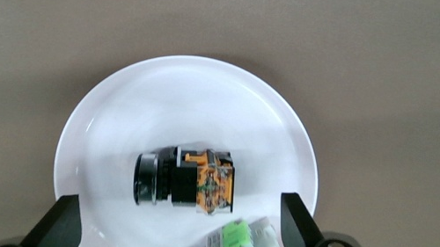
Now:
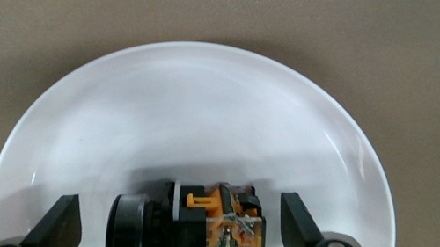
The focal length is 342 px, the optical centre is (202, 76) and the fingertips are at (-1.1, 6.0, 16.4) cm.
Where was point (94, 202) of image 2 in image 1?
[122, 161]
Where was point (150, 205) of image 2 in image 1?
[162, 159]
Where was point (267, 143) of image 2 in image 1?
[239, 123]
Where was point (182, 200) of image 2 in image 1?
[182, 157]
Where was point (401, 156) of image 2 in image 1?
[326, 134]
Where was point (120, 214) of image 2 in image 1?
[142, 164]
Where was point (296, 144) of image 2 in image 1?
[258, 125]
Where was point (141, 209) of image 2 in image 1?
[155, 163]
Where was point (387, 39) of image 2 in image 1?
[317, 57]
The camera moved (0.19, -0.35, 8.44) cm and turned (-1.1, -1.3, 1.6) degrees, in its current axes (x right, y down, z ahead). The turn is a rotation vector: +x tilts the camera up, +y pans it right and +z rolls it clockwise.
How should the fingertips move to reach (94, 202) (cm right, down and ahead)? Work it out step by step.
In image 1: (122, 161)
Lens distortion: small
Corrected for the turn = (122, 161) rotated by (1.1, 1.3, -1.6) degrees = (133, 156)
Disparity in y = 156 − 202 = -46 px
Pixels from centre = 156 − 76 = 80 px
Depth = (focal length × move down − pixels from centre × move ahead) / disparity = (342 × (-0.35) − 80 × 8.44) / (-46) = (-119.7 − 675.2) / (-46) = -794.9 / (-46) = 17.3 cm
Right of the camera = (x − centre x) × depth / focal length = (94 − 202) × 17.3 / 342 = -5.5 cm
Down from the camera = (y − centre y) × depth / focal length = (202 − 76) × 17.3 / 342 = 6.4 cm
From the fingertips = (right, down, depth) − fingertips = (-5.5, 6.4, 17.3) − (-1.1, 6.0, 16.4) = (-4.4, 0.4, 0.9) cm
Between the fingers? maybe
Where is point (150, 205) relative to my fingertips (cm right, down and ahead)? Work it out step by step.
In image 1: (162, 159)
Lens distortion: small
Corrected for the turn = (162, 159) rotated by (1.1, 1.3, -1.6) degrees = (172, 153)
Disparity in y = 153 − 205 = -52 px
Pixels from centre = 153 − 76 = 77 px
Depth = (focal length × move down − pixels from centre × move ahead) / disparity = (342 × (-0.35) − 77 × 8.44) / (-52) = (-119.7 − 649.88) / (-52) = -769.58 / (-52) = 14.8 cm
Right of the camera = (x − centre x) × depth / focal length = (150 − 202) × 14.8 / 342 = -2.3 cm
Down from the camera = (y − centre y) × depth / focal length = (205 − 76) × 14.8 / 342 = 5.6 cm
From the fingertips = (right, down, depth) − fingertips = (-2.3, 5.6, 14.8) − (-1.1, 6.0, 16.4) = (-1.2, -0.4, -1.6) cm
Between the fingers? yes
